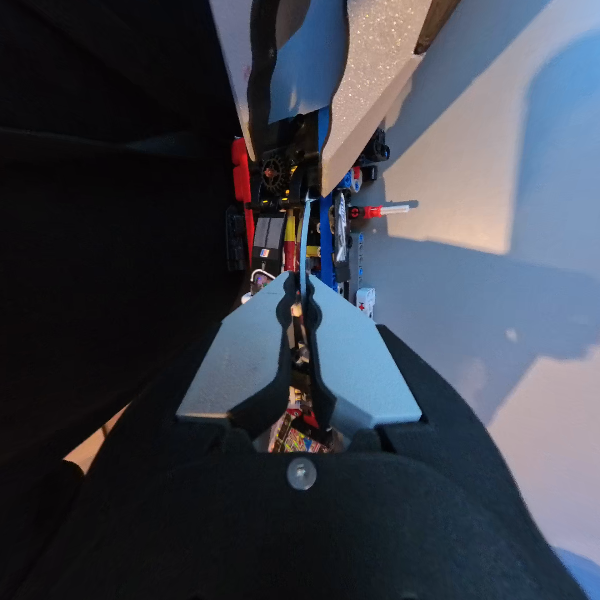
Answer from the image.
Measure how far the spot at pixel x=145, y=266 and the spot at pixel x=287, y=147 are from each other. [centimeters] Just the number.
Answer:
11.0
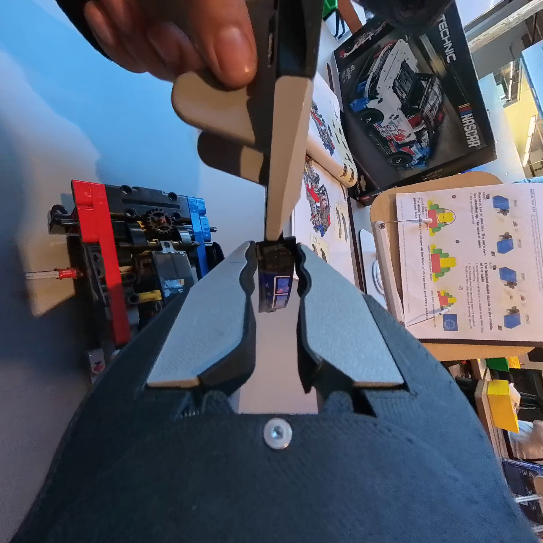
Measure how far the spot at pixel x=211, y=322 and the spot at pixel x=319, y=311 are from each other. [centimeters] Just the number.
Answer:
3.8
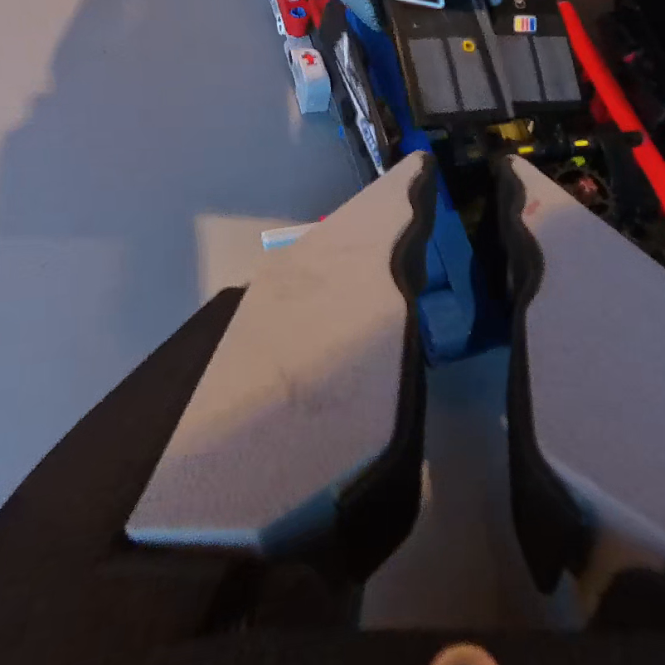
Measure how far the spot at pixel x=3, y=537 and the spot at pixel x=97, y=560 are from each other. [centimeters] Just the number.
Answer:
1.0
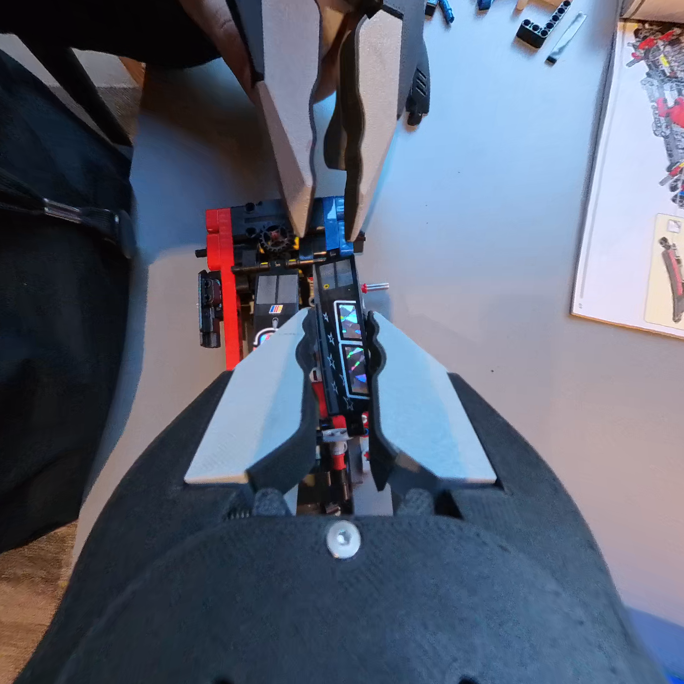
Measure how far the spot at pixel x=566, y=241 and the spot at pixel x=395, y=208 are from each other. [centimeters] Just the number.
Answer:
13.1
